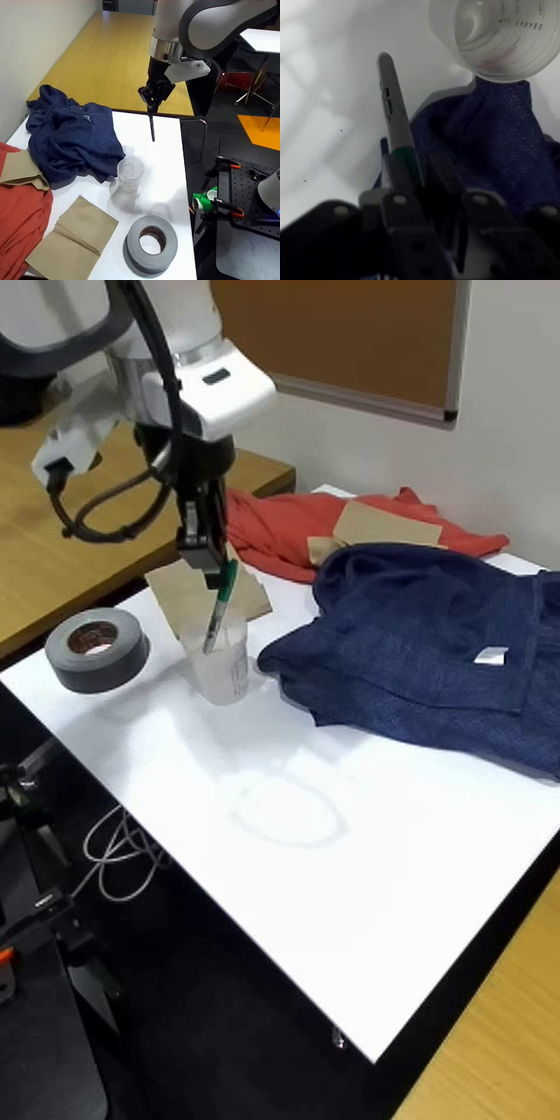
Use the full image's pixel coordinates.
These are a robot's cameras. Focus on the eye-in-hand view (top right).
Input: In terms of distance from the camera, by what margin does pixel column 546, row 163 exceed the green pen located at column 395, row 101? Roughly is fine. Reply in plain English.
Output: Estimated 25 centimetres.
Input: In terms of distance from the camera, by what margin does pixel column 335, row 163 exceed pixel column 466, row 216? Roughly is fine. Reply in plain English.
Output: Estimated 32 centimetres.
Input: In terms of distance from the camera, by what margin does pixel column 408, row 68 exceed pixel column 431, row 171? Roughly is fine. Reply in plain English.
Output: Estimated 27 centimetres.
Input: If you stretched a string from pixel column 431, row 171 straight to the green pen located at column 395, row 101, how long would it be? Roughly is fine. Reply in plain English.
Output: It's about 6 centimetres.
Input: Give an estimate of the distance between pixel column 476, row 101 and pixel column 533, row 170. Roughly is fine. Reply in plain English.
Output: They're about 9 centimetres apart.
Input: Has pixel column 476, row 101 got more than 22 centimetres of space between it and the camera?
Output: Yes.
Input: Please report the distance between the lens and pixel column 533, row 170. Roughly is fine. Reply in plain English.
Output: 45 centimetres or so.
